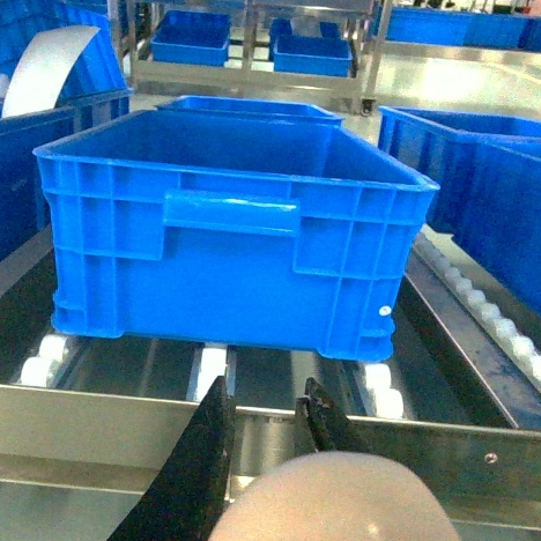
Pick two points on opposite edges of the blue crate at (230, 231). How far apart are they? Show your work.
Physical size: about 28.2 cm
Opposite edges: (51, 215), (409, 247)
Apparent size = sqrt((409 - 51)^2 + (247 - 215)^2) = 359 px
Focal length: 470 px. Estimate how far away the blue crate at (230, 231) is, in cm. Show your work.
Distance = focal length * physical size / apparent size = 470 * 28.2 / 359 = 36.9 cm
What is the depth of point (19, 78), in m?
0.657
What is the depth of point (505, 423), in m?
0.332
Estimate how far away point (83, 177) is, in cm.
34.3
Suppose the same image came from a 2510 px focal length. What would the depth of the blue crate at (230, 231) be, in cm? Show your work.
Distance = focal length * physical size / apparent size = 2510 * 28.2 / 359 = 197.2 cm
